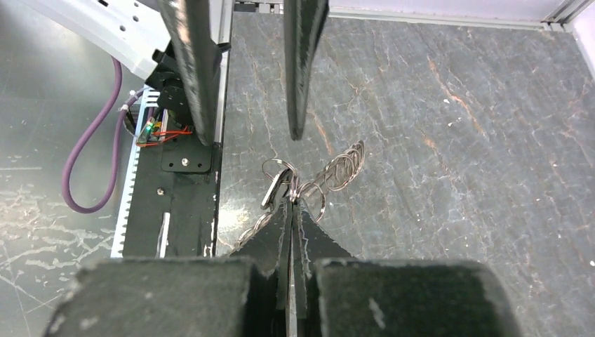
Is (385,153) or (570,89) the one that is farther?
(570,89)

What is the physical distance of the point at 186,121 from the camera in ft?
1.42

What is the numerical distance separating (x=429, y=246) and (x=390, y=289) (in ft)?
1.48

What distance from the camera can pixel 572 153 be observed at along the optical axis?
0.52m

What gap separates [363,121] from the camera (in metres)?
0.50

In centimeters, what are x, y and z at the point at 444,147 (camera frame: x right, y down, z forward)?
(24.3, -3.6, 49.5)

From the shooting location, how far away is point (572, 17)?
2.152ft

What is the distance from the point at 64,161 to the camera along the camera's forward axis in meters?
0.42

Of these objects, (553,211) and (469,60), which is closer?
(553,211)

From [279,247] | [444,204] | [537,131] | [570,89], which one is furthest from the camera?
[570,89]

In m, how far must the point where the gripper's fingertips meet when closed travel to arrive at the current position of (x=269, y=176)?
0.30

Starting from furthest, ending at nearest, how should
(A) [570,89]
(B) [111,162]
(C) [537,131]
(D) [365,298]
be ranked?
1. (A) [570,89]
2. (C) [537,131]
3. (B) [111,162]
4. (D) [365,298]

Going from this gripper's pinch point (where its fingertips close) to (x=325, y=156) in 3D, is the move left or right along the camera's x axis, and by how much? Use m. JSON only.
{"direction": "right", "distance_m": 0.047}

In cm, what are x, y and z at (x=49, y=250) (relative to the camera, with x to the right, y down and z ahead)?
(-31.1, 10.2, 37.9)

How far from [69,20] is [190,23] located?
284 mm

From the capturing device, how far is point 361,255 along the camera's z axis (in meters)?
0.42

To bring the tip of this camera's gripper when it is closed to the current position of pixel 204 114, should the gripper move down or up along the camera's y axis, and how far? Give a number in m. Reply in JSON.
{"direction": "up", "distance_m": 0.038}

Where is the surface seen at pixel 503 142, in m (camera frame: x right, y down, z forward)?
(0.352, -0.045, 0.510)

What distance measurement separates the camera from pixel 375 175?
0.47 metres

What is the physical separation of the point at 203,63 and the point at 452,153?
0.48 meters

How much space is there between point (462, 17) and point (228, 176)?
587mm

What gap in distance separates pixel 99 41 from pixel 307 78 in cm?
30.4

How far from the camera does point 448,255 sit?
430 millimetres

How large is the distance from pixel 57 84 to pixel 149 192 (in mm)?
240

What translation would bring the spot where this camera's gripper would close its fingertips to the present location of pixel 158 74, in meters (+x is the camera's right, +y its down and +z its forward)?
(-0.151, -0.122, 0.187)

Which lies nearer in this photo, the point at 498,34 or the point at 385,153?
the point at 385,153

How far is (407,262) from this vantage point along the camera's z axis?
0.03 metres
